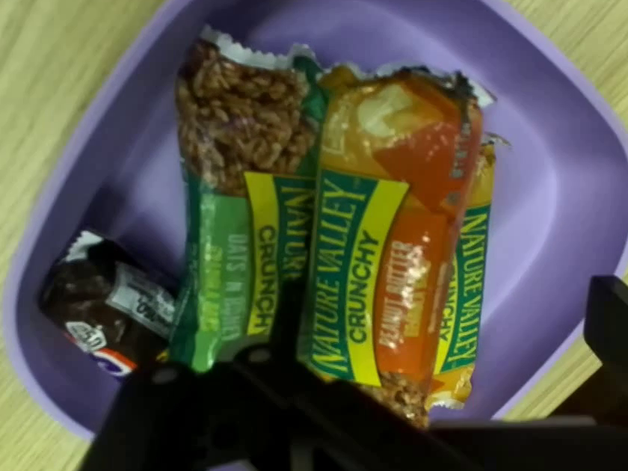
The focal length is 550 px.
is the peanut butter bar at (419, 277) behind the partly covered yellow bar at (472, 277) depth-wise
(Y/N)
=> N
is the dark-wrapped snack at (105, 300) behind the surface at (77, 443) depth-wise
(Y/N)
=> N
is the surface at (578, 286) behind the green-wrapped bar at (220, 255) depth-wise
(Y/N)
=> Y
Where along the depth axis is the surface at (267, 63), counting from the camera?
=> The camera is separated from the surface at (267, 63) by 14.3 centimetres.
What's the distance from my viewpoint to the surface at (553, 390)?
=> The surface at (553, 390) sits 24.7 centimetres from the camera.
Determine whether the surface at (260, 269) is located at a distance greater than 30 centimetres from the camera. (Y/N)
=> N
